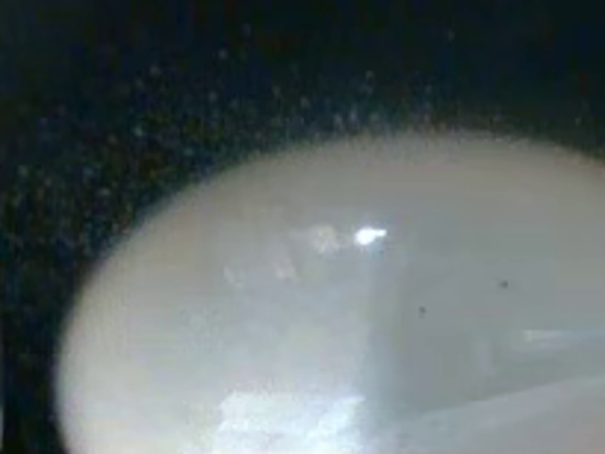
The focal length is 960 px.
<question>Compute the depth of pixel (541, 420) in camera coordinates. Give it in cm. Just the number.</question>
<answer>7</answer>
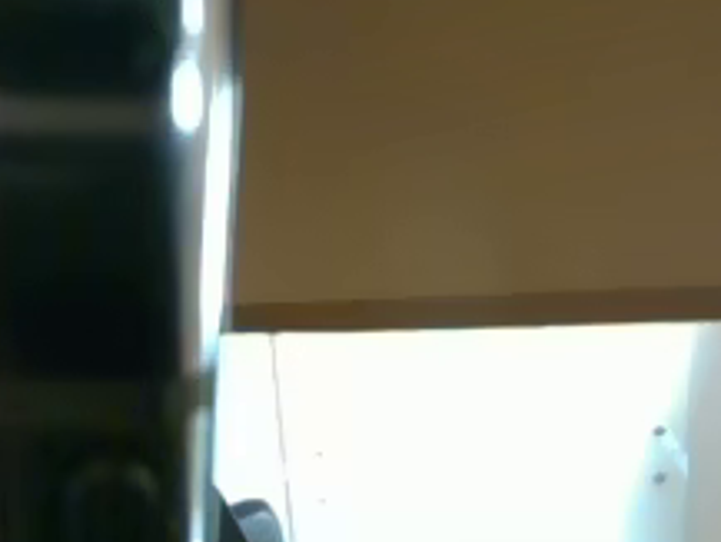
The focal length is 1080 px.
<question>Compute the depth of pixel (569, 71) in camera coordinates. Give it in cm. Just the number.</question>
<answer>91</answer>
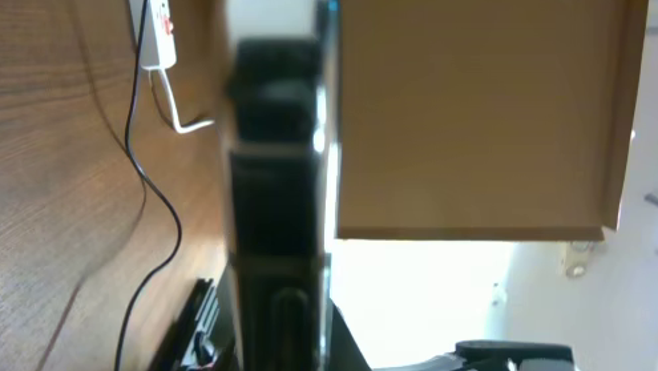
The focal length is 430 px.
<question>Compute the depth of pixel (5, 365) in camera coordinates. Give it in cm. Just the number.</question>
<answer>27</answer>
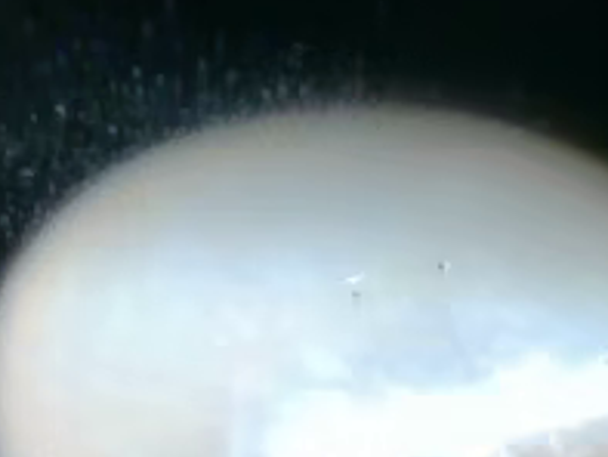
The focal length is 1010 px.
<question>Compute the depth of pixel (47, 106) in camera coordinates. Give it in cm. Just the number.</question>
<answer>6</answer>
